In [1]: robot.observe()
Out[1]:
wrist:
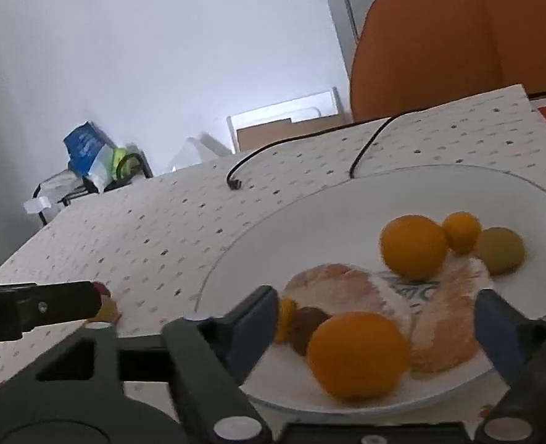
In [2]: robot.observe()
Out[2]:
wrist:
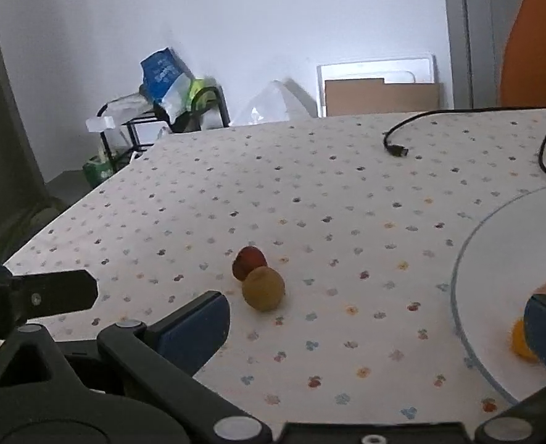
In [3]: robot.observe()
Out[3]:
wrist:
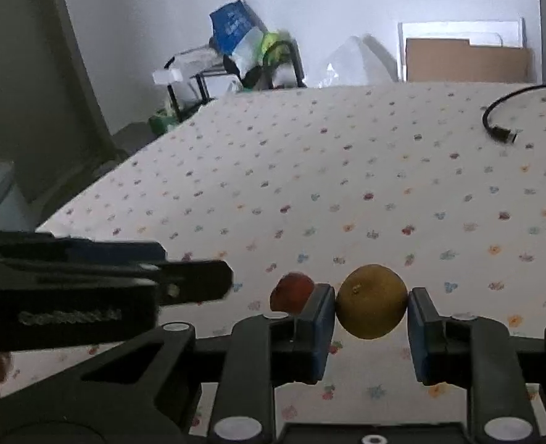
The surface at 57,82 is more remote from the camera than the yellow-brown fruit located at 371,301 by 224.0 centimetres.
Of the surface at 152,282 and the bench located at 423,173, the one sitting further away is the bench located at 423,173.
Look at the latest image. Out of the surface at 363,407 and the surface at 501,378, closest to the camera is the surface at 501,378.
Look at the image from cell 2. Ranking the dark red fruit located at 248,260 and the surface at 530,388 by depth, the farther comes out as the dark red fruit located at 248,260.
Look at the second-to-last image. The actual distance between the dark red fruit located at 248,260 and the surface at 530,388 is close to 19.7 centimetres.
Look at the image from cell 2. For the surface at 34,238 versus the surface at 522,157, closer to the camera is the surface at 522,157.
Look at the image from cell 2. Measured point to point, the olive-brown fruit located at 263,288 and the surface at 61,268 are 23.0 centimetres apart.
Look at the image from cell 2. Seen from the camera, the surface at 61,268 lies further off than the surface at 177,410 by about 33.7 centimetres.
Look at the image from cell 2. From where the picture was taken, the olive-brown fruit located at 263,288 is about 28.3 centimetres away.
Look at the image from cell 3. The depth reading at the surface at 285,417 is 18.3 centimetres.
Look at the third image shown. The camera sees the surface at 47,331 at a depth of 12.3 centimetres.
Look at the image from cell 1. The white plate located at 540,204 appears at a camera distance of 22.3 centimetres.
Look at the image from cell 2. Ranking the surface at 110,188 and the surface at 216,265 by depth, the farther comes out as the surface at 110,188.
